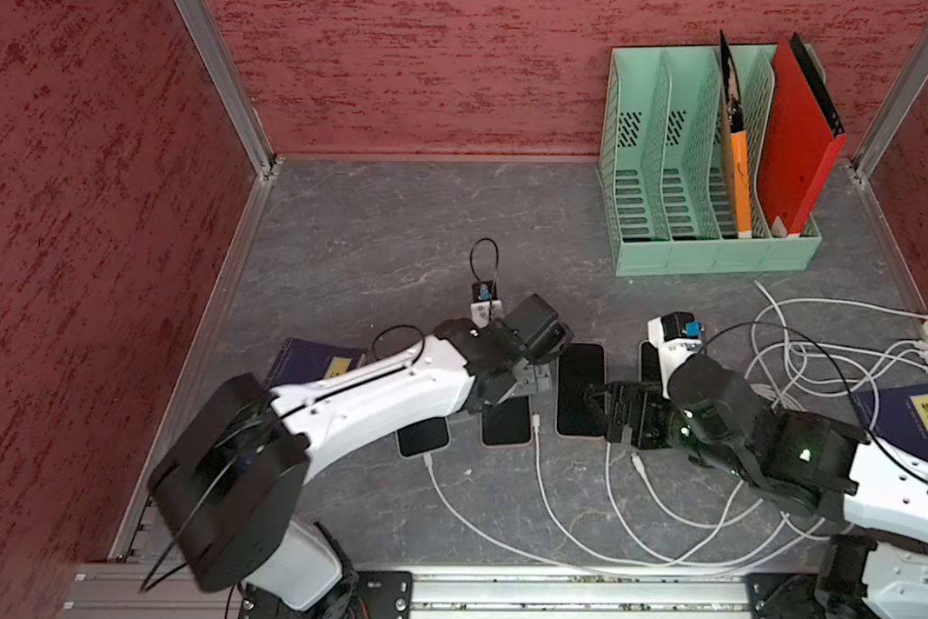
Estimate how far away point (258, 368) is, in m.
0.953
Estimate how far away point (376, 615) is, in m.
0.744
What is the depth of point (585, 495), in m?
0.840
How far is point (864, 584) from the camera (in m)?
0.636
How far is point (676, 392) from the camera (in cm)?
58.4
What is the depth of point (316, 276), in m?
1.064
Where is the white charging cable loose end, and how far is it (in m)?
(672, 512), 0.820 m
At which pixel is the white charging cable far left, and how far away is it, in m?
(461, 519), 0.818 m
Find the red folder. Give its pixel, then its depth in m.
(808, 143), 0.861 m
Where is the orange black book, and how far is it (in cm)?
(738, 169), 89.3 cm
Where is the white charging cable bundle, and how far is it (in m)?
(800, 347), 0.938 m
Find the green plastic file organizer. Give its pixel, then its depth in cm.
(670, 206), 115.5 cm
